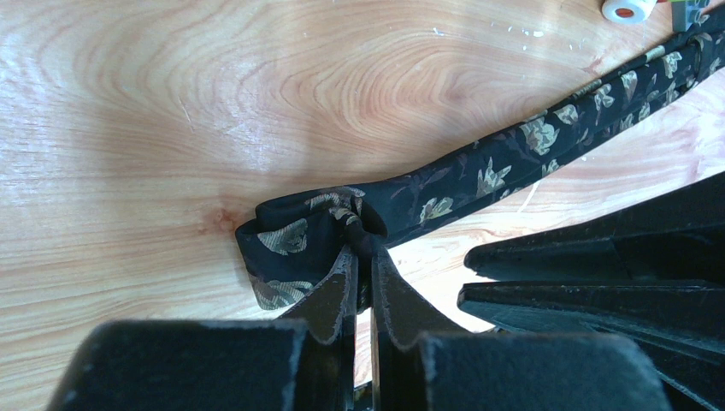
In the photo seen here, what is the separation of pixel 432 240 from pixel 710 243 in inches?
5.20

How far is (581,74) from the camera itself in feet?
0.82

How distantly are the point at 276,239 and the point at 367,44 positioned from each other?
87 millimetres

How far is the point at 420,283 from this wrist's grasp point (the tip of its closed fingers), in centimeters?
8.7

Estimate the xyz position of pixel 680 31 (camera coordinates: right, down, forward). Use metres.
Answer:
(0.261, -0.149, 0.307)

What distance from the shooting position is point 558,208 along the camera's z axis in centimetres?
29.5

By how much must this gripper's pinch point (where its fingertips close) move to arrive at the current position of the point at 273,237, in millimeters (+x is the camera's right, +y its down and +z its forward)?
(-35, -6, -8)

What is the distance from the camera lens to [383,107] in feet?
0.55

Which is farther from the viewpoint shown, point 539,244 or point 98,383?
point 539,244

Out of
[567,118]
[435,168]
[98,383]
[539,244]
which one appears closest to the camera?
[98,383]

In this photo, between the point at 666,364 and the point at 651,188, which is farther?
the point at 651,188

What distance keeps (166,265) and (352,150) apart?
0.09 m

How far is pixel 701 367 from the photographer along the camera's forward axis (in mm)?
104

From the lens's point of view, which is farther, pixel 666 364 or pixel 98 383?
pixel 666 364

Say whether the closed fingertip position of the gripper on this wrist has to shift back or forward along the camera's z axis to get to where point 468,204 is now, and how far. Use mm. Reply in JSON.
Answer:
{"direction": "forward", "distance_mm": 56}

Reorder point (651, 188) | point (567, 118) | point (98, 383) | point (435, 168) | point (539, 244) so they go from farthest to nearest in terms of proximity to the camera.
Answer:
point (651, 188)
point (567, 118)
point (435, 168)
point (539, 244)
point (98, 383)

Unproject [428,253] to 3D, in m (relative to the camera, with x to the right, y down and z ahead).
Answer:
(0.035, 0.027, 0.220)

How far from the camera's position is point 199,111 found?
124mm

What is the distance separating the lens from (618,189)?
354mm

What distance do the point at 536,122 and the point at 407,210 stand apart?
112 mm

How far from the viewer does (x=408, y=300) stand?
0.09 metres

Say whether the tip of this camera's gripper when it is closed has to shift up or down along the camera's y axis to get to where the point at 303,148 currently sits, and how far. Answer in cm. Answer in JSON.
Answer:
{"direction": "up", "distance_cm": 4.2}

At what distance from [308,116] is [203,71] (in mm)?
41

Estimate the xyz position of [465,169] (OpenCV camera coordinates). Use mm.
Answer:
(50, -21, 194)

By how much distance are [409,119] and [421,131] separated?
0.01 meters

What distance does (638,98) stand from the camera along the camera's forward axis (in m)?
0.28

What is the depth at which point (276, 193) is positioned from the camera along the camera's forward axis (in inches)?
5.93
